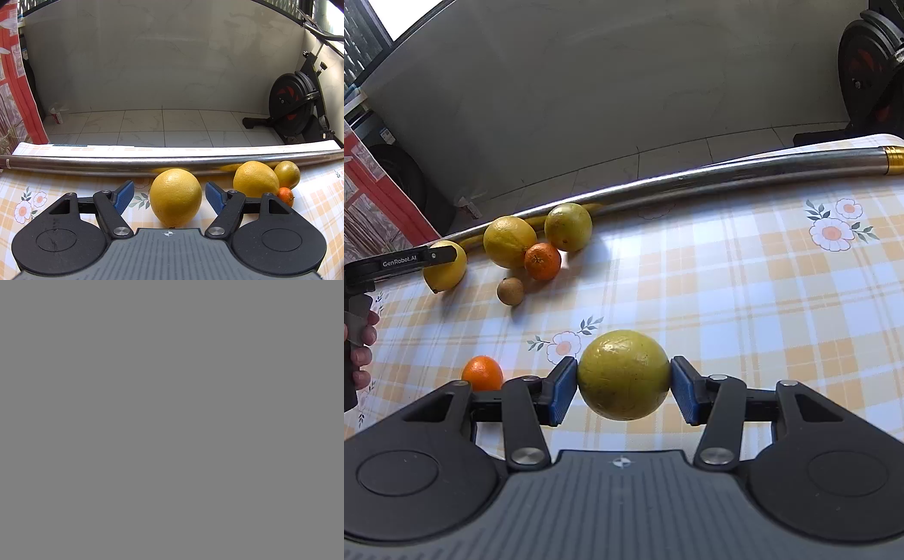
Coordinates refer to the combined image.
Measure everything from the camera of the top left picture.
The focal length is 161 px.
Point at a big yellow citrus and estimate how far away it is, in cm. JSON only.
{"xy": [175, 197], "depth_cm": 14.4}
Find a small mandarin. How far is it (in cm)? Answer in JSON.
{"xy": [285, 196], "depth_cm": 16.2}
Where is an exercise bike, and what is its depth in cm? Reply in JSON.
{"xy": [294, 108], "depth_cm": 82.1}
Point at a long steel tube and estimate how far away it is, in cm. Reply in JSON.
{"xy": [129, 165], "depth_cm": 20.2}
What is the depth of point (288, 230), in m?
0.047
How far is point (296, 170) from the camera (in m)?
0.179
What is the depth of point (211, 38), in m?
0.883
